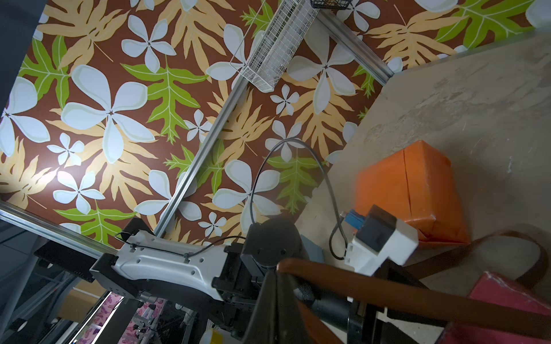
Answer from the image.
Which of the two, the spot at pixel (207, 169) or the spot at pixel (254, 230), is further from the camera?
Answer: spot at pixel (207, 169)
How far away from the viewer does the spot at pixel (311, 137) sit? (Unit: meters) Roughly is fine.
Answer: 0.72
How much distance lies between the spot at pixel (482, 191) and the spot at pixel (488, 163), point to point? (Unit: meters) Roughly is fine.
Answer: 0.04
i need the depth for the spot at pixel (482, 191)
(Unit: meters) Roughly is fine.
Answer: 0.27
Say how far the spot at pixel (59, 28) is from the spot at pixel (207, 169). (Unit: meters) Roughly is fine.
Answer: 0.54
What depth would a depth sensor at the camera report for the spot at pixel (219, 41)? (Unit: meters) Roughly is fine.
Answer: 0.60
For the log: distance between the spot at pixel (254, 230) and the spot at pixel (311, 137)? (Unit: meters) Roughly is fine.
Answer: 0.54
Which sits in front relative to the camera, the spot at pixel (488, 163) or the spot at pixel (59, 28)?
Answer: spot at pixel (488, 163)
